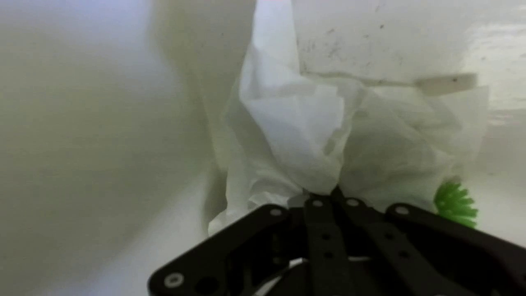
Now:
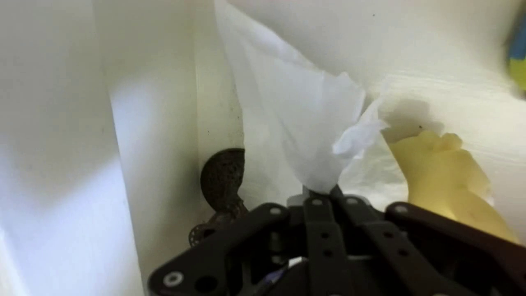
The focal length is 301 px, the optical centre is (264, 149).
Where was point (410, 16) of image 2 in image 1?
out of view
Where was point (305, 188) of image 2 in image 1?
moved
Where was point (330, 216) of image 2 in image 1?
on the gripper
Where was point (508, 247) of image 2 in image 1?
on the gripper
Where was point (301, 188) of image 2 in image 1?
moved
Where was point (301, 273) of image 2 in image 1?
on the gripper
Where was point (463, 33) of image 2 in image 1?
out of view
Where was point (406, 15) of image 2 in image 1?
out of view
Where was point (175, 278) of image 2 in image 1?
on the gripper
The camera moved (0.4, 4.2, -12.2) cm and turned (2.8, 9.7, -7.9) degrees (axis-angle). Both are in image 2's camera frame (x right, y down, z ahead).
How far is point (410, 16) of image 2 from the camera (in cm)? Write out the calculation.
Match in image 1: out of view, so can't triangulate
Depth ≈ 22.8 cm
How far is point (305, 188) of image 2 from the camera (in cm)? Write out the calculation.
Match in image 1: it moved, so can't triangulate
Depth ≈ 15.0 cm
